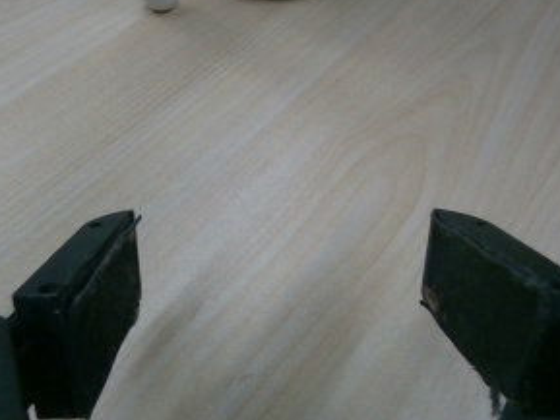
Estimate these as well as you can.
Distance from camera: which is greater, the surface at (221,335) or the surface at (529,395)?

the surface at (221,335)

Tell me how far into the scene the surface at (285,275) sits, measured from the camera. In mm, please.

131 millimetres

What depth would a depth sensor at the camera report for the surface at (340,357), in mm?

121 millimetres

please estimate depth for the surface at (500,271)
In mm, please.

76 millimetres

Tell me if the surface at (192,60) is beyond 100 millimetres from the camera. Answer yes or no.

yes

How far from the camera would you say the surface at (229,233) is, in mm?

136 millimetres

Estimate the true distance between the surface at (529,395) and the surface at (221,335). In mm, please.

75 millimetres

